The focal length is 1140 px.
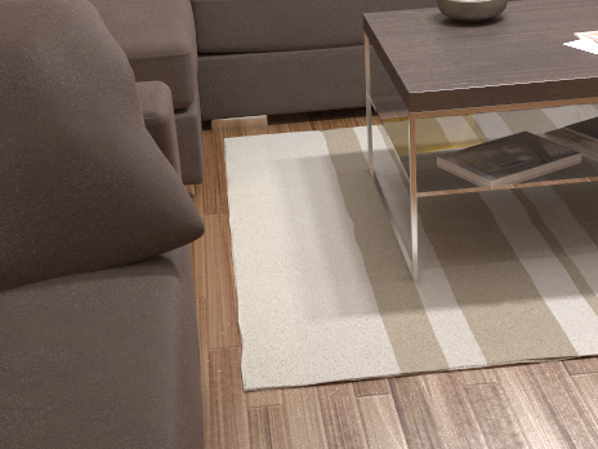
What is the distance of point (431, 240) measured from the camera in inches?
135

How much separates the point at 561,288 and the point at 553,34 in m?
0.79

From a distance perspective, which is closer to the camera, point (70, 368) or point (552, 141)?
point (70, 368)

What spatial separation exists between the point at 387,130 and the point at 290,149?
2.40 feet

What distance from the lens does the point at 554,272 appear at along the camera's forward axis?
3189mm

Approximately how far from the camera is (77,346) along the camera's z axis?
6.11 feet

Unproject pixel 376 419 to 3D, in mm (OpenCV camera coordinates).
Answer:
(178, 445, 2610)

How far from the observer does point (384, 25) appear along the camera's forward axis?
3.59 m

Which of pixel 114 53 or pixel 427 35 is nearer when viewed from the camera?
pixel 114 53

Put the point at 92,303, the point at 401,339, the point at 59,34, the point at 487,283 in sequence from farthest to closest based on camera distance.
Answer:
the point at 487,283 > the point at 401,339 > the point at 59,34 > the point at 92,303

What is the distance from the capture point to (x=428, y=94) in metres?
2.97

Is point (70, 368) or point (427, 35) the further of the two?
point (427, 35)

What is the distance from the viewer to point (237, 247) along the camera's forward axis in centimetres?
347

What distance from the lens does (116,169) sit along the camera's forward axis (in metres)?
2.14

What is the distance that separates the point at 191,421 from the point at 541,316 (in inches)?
55.9

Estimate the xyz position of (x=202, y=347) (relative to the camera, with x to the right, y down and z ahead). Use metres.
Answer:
(-0.25, 0.32, 2.95)

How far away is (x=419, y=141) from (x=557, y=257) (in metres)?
0.54

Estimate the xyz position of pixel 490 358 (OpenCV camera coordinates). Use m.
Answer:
(0.47, 0.33, 2.81)

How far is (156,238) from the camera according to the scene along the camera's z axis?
214cm

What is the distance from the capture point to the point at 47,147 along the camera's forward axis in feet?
6.85

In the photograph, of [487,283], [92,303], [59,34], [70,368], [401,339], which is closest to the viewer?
[70,368]

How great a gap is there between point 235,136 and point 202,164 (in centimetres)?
30

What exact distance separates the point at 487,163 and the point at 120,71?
131 cm
